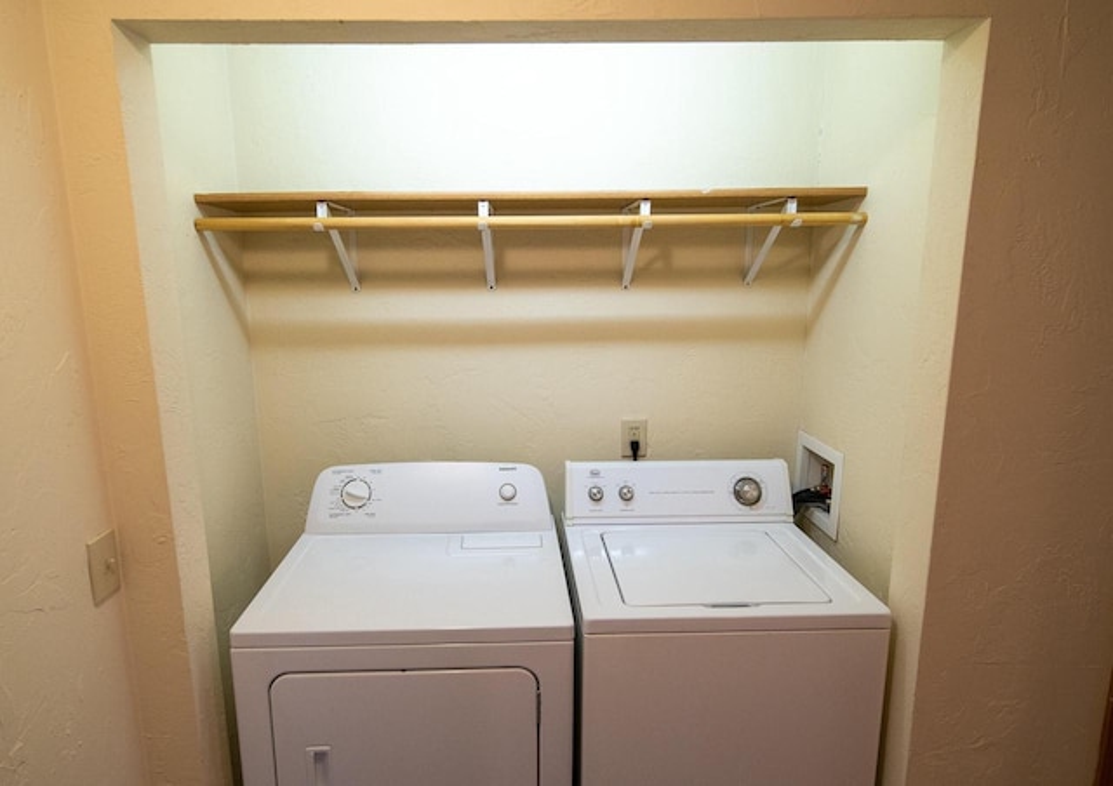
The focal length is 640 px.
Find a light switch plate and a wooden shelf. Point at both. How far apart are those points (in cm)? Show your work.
Light switch plate: at (103, 566), depth ≈ 105.2 cm
Wooden shelf: at (527, 213), depth ≈ 152.4 cm
Gap in the image plane ≈ 98.0 cm
Depth gap = 152.4 − 105.2 = 47.2 cm
Straight-line distance = √(gap in the image plane² + depth gap²) = √(98.0² + 47.2²) = 108.8 cm
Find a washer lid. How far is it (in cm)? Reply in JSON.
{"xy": [706, 569], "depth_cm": 133.0}
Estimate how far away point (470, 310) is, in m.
1.64
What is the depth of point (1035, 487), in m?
1.09
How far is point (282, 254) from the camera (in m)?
1.59
